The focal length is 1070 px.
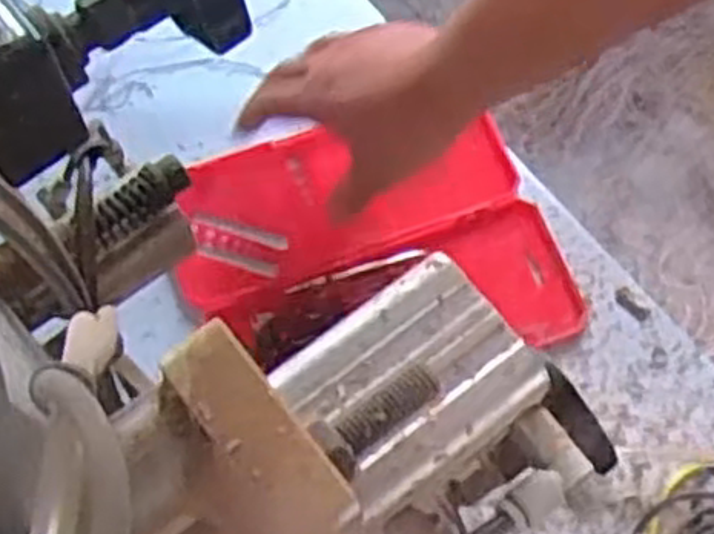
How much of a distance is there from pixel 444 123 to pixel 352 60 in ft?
0.233

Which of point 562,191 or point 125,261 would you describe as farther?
point 562,191

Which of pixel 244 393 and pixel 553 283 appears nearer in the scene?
pixel 244 393

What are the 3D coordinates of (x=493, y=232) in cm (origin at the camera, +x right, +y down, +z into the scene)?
(9.0, -2.3, 70.2)

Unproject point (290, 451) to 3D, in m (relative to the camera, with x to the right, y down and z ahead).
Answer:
(-0.010, 0.029, 0.170)

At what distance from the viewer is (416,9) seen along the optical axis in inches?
55.55

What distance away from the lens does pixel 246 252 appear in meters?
0.700

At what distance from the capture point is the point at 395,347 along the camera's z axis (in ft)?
0.705

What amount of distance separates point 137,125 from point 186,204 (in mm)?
65

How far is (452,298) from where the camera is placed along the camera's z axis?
0.219 metres

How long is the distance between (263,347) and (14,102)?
373 mm

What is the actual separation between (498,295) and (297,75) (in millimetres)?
196

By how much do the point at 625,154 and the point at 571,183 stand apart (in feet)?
0.268

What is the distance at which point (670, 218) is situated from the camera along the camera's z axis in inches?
51.34

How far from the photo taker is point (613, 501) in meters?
0.653

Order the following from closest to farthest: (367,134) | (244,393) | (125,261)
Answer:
(244,393) → (125,261) → (367,134)

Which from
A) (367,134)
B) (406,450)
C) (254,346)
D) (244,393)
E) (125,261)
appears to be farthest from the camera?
(254,346)

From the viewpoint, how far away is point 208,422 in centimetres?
17.2

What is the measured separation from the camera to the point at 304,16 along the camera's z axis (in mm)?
763

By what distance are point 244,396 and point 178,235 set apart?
0.273 metres

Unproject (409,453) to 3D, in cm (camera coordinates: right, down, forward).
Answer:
(1.0, 3.6, 20.8)

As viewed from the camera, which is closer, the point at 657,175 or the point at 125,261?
the point at 125,261

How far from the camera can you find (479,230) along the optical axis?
0.701 m
